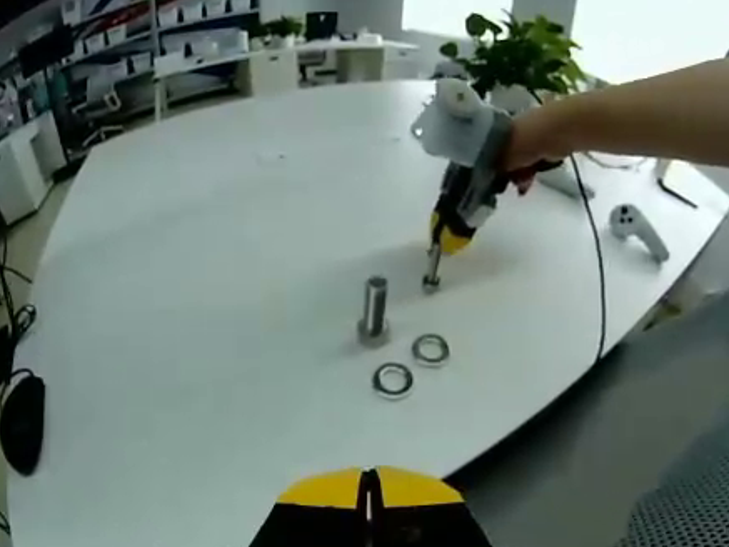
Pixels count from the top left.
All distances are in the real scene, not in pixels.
The vector from the point at x=132, y=531 to the point at x=578, y=224 has a length of seventy centimetres.
The distance of the point at x=426, y=204 from the point at x=581, y=277 is about twenty-five centimetres.
The scene depth at the point at x=431, y=449 is twenty-five centimetres.
Measured from the camera, the point at x=581, y=277 is forty-one centimetres away.
